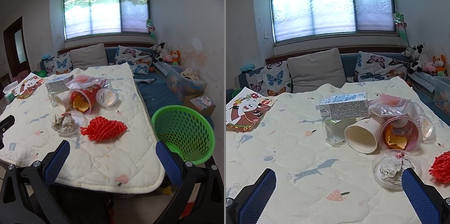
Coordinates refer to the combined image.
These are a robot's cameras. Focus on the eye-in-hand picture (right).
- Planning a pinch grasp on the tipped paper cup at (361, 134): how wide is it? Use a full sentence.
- Measured across, the tipped paper cup at (361, 134) comes to 7.4 cm.
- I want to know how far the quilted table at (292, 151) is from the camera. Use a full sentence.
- The estimated depth of the quilted table at (292, 151) from the camera is 35.3 cm.
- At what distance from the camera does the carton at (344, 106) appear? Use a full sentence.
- The distance from the camera to the carton at (344, 106) is 32.8 cm.
